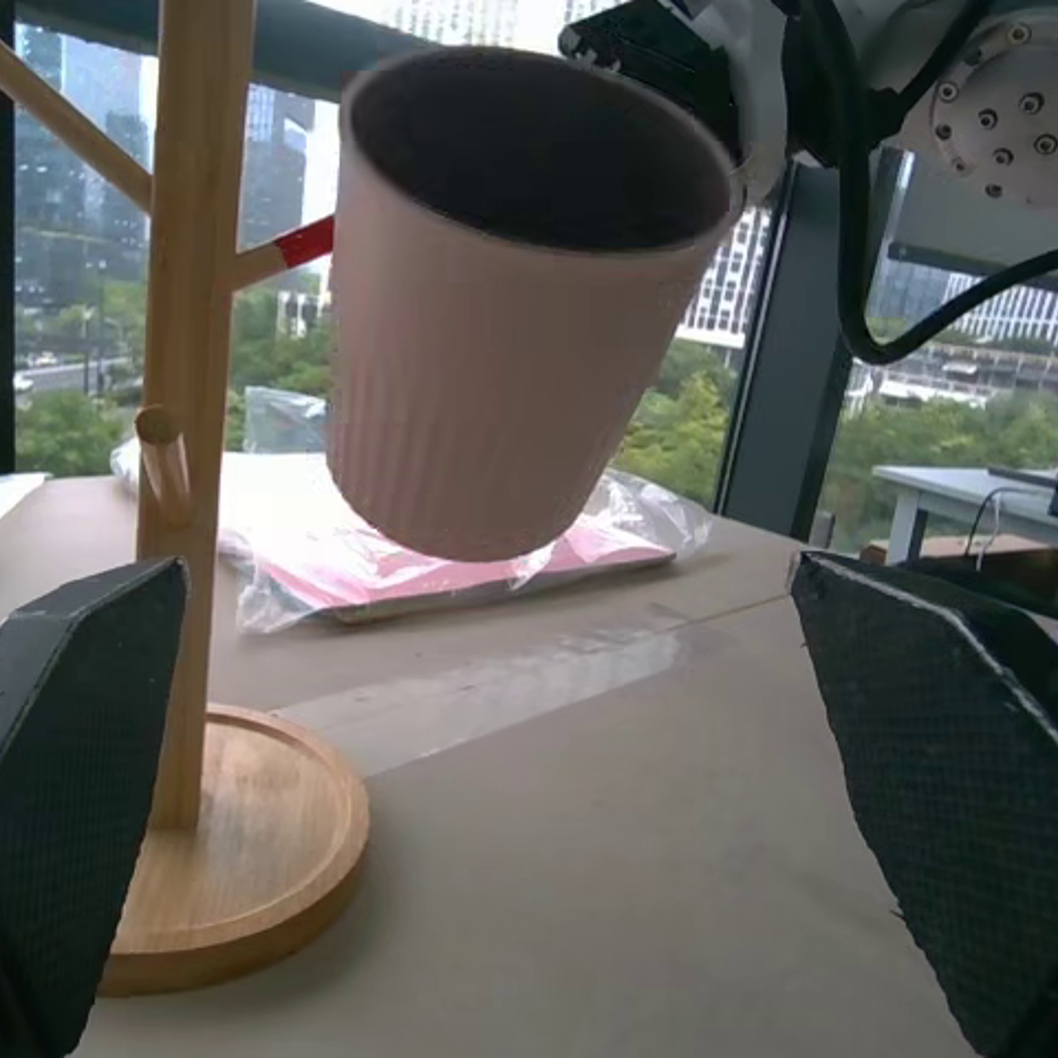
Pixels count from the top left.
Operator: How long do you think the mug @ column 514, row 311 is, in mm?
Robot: 116
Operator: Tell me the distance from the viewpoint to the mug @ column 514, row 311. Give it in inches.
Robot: 6.6
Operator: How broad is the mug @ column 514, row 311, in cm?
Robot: 7.6
